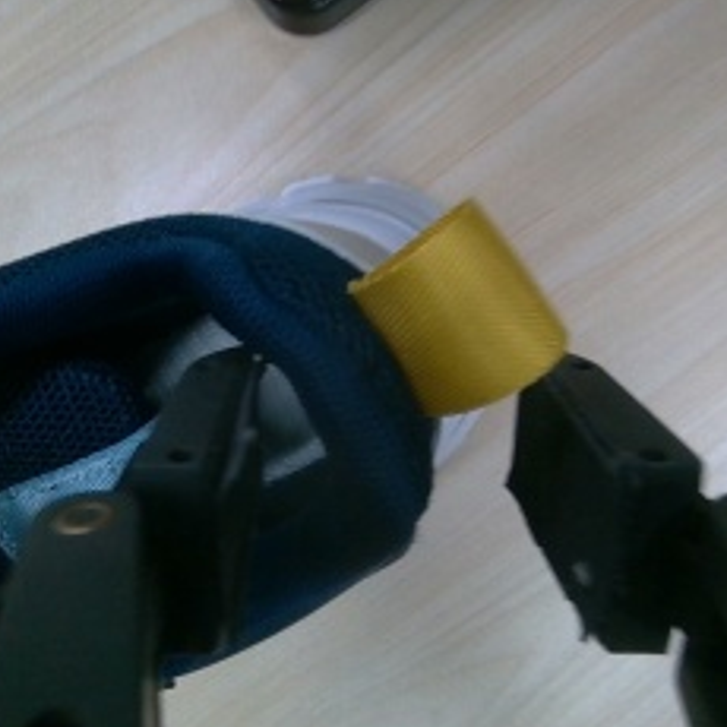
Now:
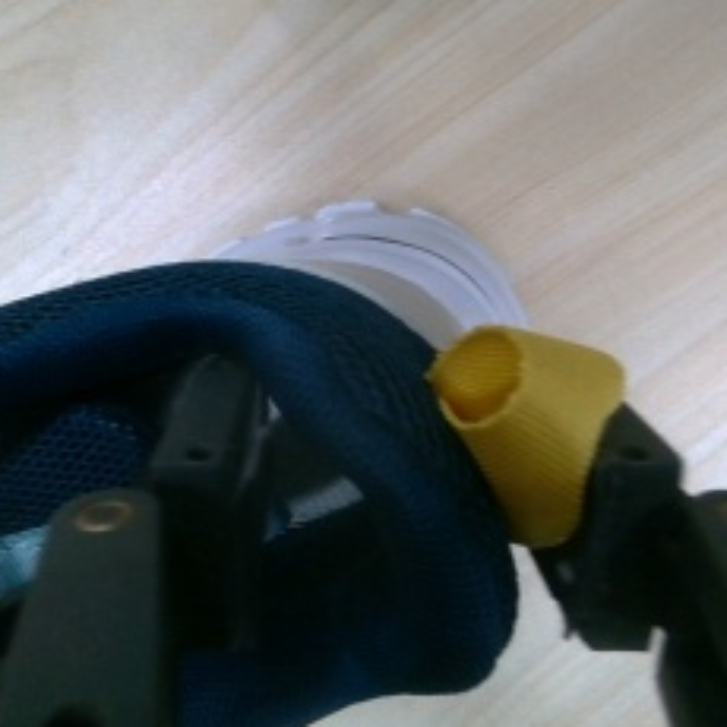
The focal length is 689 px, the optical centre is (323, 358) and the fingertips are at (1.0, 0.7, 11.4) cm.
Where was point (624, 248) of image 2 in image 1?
[625, 273]
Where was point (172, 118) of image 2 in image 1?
[202, 170]
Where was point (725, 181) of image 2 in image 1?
[718, 207]
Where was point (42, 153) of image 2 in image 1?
[86, 206]
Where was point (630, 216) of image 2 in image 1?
[629, 243]
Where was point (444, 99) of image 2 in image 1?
[449, 143]
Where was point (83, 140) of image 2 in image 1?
[123, 193]
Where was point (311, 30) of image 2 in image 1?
[325, 86]
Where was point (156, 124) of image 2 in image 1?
[187, 176]
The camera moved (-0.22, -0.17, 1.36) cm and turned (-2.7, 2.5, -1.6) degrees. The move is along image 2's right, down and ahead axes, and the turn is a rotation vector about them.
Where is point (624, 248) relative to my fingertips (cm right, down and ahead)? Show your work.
Match in image 1: (625, 273)
Lens distortion: small
Without the rotation = (625, 273) rotated by (2.7, -2.5, 1.6) degrees = (594, 250)
Shift in x = 594 - 624 = -30 px
Pixels from centre = 594 - 323 = 271 px
Depth = (focal length * move right - pixels from centre * move ahead) / shift = (689 * (-0.22) - 271 * 1.36) / (-30) = (-151.58 - 368.56) / (-30) = -520.14 / (-30) = 17.3 cm
Right of the camera = (x - centre x) * depth / focal length = (624 - 323) * 17.3 / 689 = 7.6 cm
Down from the camera = (y - centre y) * depth / focal length = (248 - 358) * 17.3 / 689 = -2.8 cm
Offset = (right, down, depth) - fingertips = (7.6, -2.8, 17.3) - (1.0, 0.7, 11.4) = (6.6, -3.5, 5.9) cm
Between the fingers? no
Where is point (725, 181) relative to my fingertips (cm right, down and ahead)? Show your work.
Match in image 1: (718, 207)
Lens distortion: small
Without the rotation = (718, 207) rotated by (2.7, -2.5, 1.6) degrees = (687, 187)
Shift in x = 687 - 725 = -38 px
Pixels from centre = 687 - 323 = 364 px
Depth = (focal length * move right - pixels from centre * move ahead) / shift = (689 * (-0.22) - 364 * 1.36) / (-38) = (-151.58 - 495.04) / (-38) = -646.62 / (-38) = 17.0 cm
Right of the camera = (x - centre x) * depth / focal length = (725 - 323) * 17.0 / 689 = 9.9 cm
Down from the camera = (y - centre y) * depth / focal length = (181 - 358) * 17.0 / 689 = -4.4 cm
Offset = (right, down, depth) - fingertips = (9.9, -4.4, 17.0) - (1.0, 0.7, 11.4) = (8.9, -5.1, 5.6) cm
Between the fingers? no
